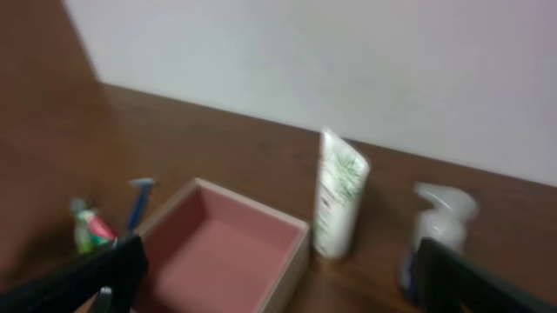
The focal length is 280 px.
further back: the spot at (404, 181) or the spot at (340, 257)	The spot at (404, 181)
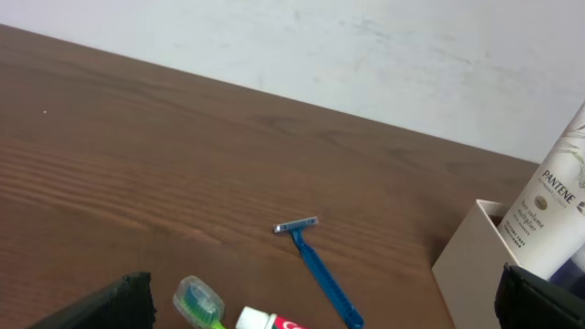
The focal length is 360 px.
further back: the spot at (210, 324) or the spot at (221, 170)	The spot at (221, 170)
